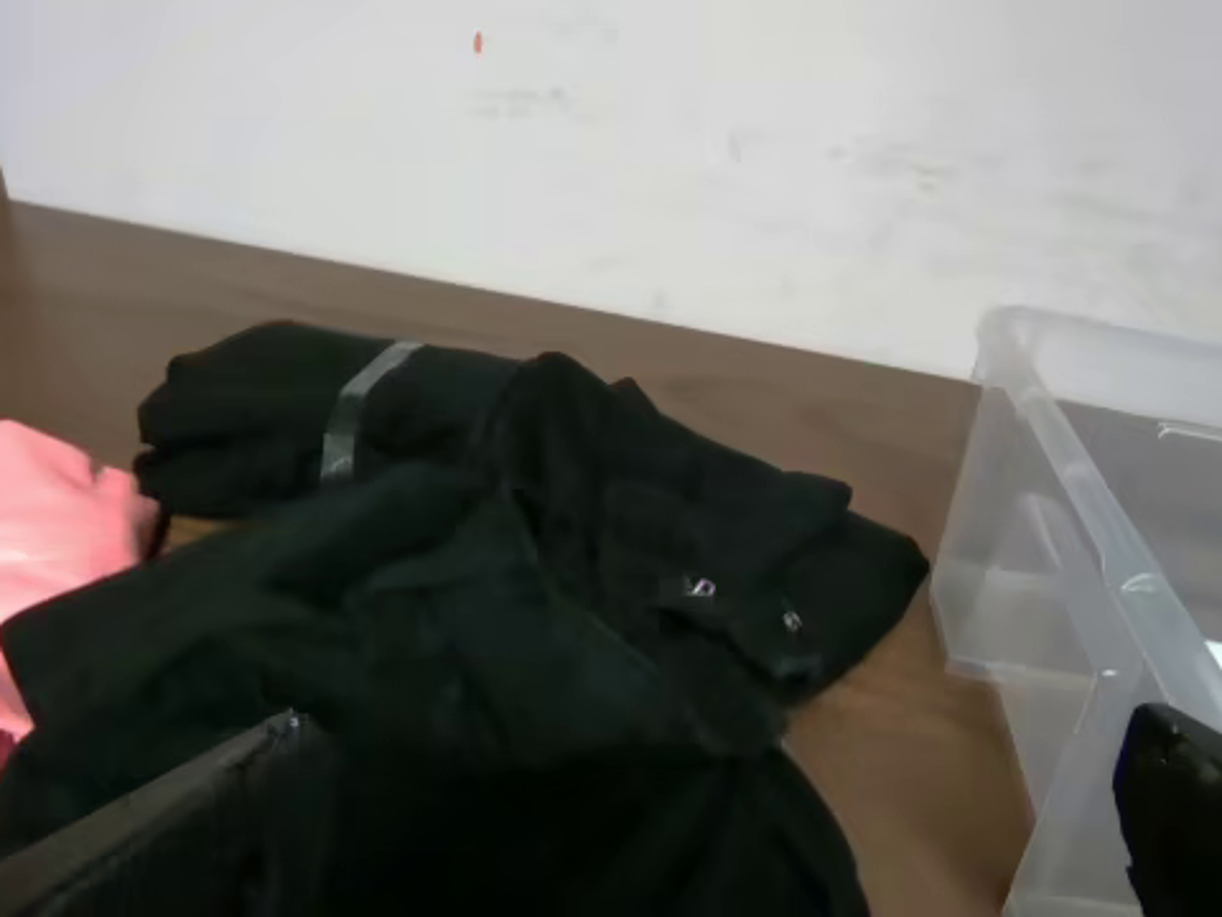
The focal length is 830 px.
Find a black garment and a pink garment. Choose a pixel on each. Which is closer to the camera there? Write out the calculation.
Black garment: pixel (459, 607), depth ≈ 25.6 cm
Pink garment: pixel (19, 520), depth ≈ 29.4 cm
Compare the depths: 25.6 < 29.4
Closer: black garment
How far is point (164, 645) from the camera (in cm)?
22.2
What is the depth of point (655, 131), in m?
0.533
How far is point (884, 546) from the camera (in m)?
0.378
